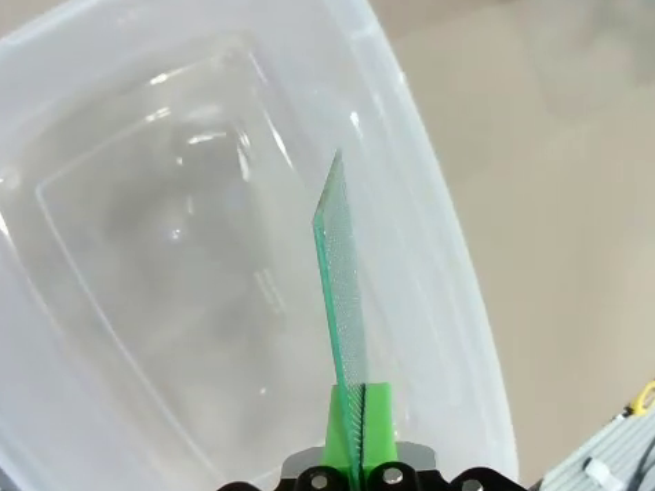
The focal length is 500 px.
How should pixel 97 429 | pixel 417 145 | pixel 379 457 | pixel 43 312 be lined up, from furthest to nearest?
pixel 97 429 > pixel 43 312 > pixel 417 145 > pixel 379 457

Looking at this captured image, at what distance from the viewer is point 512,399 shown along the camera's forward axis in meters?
0.384

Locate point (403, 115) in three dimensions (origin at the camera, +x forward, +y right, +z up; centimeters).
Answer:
(18.6, 2.9, 5.0)

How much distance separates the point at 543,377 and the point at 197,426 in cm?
28.7

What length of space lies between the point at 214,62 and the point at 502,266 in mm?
239

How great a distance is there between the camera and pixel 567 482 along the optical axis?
26.08 inches

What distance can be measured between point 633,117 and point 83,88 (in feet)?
1.372

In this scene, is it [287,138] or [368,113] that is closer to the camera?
[368,113]

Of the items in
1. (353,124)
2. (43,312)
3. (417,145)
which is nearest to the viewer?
(417,145)

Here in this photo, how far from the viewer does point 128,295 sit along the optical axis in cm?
26.3

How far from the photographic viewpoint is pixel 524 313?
367 millimetres

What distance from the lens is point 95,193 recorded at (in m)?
0.246

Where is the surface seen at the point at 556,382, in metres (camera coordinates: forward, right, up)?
(0.402, 0.205, -0.119)

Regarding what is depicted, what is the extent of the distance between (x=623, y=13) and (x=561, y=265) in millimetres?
231

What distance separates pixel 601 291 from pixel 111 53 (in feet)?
1.363

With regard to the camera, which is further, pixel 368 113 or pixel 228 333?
pixel 228 333

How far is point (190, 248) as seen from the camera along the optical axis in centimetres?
27.1

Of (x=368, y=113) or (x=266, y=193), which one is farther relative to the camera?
(x=266, y=193)

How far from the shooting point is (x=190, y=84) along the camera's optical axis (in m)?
0.251

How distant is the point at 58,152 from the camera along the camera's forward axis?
23.5 centimetres

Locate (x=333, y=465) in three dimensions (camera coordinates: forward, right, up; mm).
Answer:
(111, 2, -52)

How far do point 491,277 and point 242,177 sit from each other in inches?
7.55

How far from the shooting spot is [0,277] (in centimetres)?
23.2
